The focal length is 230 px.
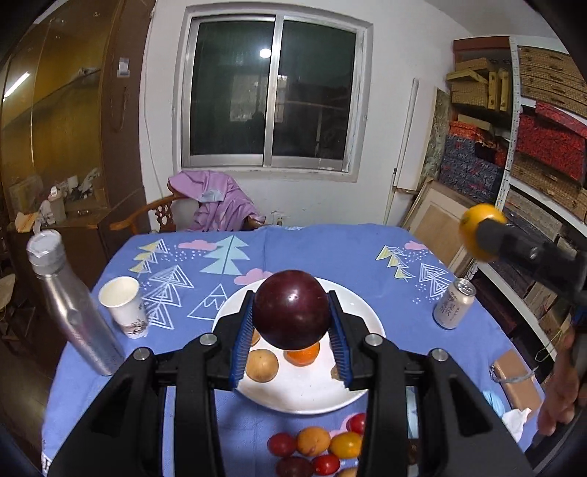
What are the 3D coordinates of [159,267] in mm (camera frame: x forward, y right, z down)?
(442, -292, 57)

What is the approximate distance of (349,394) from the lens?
233 millimetres

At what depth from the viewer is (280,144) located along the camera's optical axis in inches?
53.99

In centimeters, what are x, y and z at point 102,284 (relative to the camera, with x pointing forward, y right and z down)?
(36.2, -41.4, 9.4)

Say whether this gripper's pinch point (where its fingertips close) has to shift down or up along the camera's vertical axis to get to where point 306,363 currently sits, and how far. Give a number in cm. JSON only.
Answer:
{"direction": "down", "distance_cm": 13.4}

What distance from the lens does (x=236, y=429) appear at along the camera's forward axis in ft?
0.657

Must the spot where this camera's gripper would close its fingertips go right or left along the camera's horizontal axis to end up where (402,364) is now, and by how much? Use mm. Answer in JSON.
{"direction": "right", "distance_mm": 39}

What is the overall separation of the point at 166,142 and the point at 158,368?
4.629ft

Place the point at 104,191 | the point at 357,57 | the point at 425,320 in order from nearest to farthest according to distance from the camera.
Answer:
1. the point at 425,320
2. the point at 104,191
3. the point at 357,57

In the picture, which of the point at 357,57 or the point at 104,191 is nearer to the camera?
the point at 104,191

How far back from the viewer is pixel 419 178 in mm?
1436

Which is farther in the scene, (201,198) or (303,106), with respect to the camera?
(303,106)

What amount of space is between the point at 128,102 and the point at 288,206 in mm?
1192

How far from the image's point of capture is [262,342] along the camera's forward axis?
319 mm

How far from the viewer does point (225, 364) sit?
68 mm

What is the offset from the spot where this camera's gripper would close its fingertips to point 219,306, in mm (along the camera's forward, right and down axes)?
(250, -125, 81)

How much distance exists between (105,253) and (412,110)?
6.400ft

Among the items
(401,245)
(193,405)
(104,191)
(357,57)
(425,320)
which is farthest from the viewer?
(357,57)

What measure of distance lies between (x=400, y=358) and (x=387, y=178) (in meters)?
1.603

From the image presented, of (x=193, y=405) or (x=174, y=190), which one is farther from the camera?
(x=174, y=190)

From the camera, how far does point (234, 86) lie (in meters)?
1.145

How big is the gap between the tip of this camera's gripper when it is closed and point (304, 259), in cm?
39.2

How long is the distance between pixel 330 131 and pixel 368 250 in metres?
1.104

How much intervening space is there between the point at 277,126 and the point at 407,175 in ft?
3.171

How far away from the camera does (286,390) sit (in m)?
0.251

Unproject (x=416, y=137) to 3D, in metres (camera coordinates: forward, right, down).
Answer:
(1.265, 0.874, -0.726)

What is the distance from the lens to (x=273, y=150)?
138.2cm
